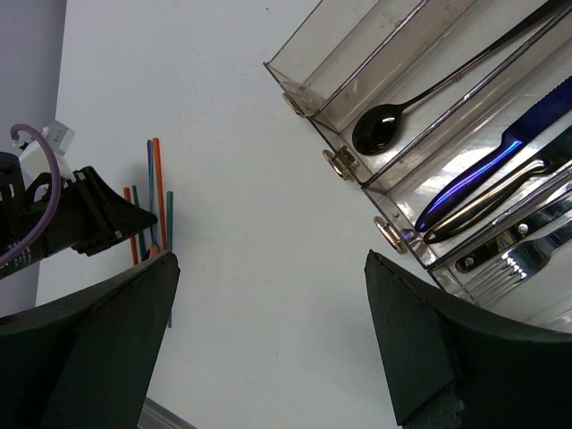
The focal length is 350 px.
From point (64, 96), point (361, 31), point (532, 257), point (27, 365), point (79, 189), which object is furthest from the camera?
point (64, 96)

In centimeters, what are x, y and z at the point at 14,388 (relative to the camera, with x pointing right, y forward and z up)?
(-4.8, 6.1, -3.0)

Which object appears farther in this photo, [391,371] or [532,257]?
[532,257]

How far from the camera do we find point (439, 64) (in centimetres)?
30.9

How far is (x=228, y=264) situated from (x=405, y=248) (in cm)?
22.5

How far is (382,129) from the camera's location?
32.3cm

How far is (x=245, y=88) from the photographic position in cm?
42.9

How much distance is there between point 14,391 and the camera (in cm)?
6.1

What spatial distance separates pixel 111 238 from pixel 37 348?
1.279 feet

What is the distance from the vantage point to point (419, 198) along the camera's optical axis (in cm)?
31.4

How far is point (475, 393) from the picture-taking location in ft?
0.21

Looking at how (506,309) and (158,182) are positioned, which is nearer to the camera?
(506,309)

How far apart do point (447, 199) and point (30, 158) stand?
1.389 feet

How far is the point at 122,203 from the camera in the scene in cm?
45.4

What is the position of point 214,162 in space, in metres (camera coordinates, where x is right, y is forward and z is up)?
(-0.093, 0.451, 0.074)

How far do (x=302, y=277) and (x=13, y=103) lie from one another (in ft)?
2.23

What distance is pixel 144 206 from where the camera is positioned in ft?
1.72
